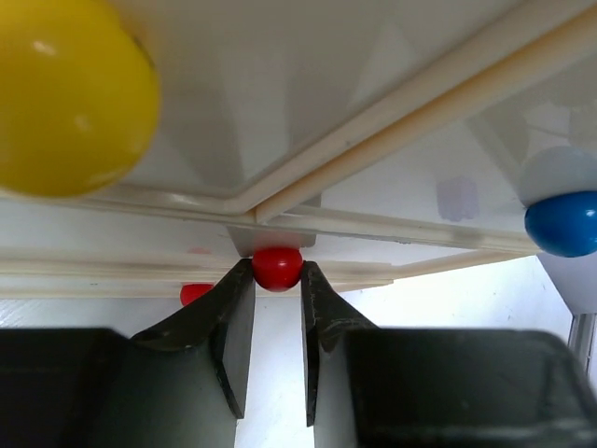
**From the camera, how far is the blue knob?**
About 9.1 centimeters.

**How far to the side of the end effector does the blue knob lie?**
7.3 centimeters to the right.

